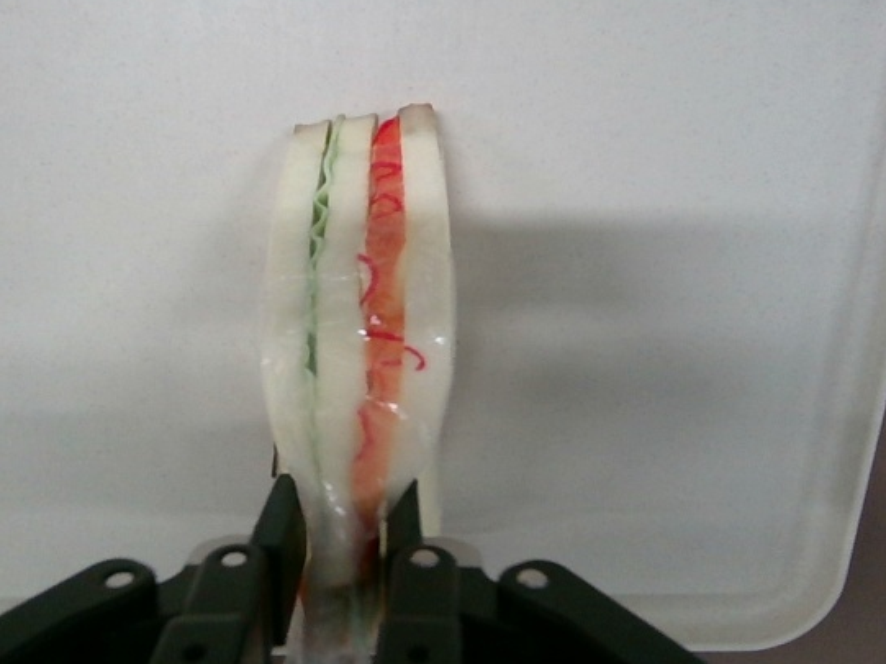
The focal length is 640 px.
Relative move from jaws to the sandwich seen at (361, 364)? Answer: 0.004 metres right; 0.040 metres up; 0.007 metres back
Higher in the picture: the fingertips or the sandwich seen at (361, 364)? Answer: the sandwich seen at (361, 364)
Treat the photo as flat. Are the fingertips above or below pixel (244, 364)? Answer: below
